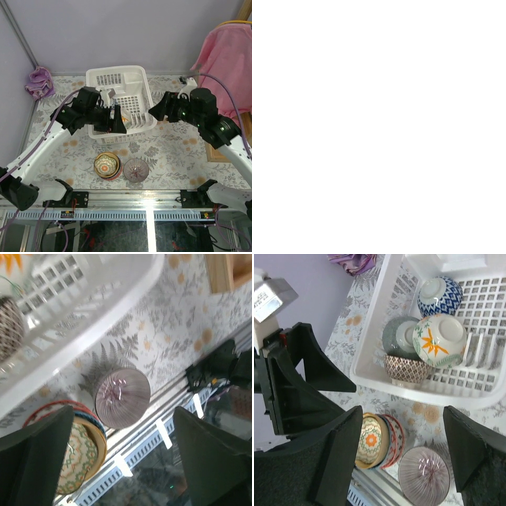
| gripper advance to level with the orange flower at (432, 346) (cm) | 22.7 |
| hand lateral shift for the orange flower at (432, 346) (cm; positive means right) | +5.4 |
